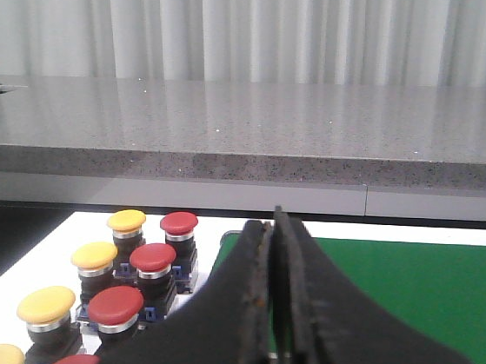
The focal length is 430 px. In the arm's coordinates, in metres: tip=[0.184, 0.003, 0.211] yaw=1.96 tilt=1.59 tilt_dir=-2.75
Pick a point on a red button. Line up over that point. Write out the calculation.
Red button: at (116, 304)
Going straight down, the gripper lands: below the picture
Gap right in the picture: about -0.113 m
Gap up in the picture: about 0.160 m
Picture right, in the arm's axes = (cos(yaw), sin(yaw)) = (cos(1.96), sin(1.96)) = (-0.379, 0.925)
Picture up, in the arm's axes = (-sin(yaw), cos(yaw)) = (-0.925, -0.379)
Move = gap right * picture right + gap up * picture up = -0.113 * (-0.379, 0.925) + 0.160 * (-0.925, -0.379) = (-0.105, -0.165) m
New position = tip + move = (0.184, 0.003) + (-0.105, -0.165) = (0.079, -0.162) m
Length of the move = sqrt((-0.105)^2 + (-0.165)^2) = 0.196 m
Lined up to begin with (within 0.02 m)? 0.196 >= 0.02, so no
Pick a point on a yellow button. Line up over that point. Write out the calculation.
Yellow button: at (48, 304)
Going straight down, the gripper lands: below the picture
Gap right in the picture: about -0.161 m
Gap up in the picture: about 0.160 m
Picture right, in the arm's axes = (cos(yaw), sin(yaw)) = (cos(1.96), sin(1.96)) = (-0.379, 0.925)
Picture up, in the arm's axes = (-sin(yaw), cos(yaw)) = (-0.925, -0.379)
Move = gap right * picture right + gap up * picture up = -0.161 * (-0.379, 0.925) + 0.160 * (-0.925, -0.379) = (-0.087, -0.210) m
New position = tip + move = (0.184, 0.003) + (-0.087, -0.210) = (0.097, -0.207) m
Length of the move = sqrt((-0.087)^2 + (-0.210)^2) = 0.227 m
Lined up to begin with (within 0.02 m)? 0.227 >= 0.02, so no
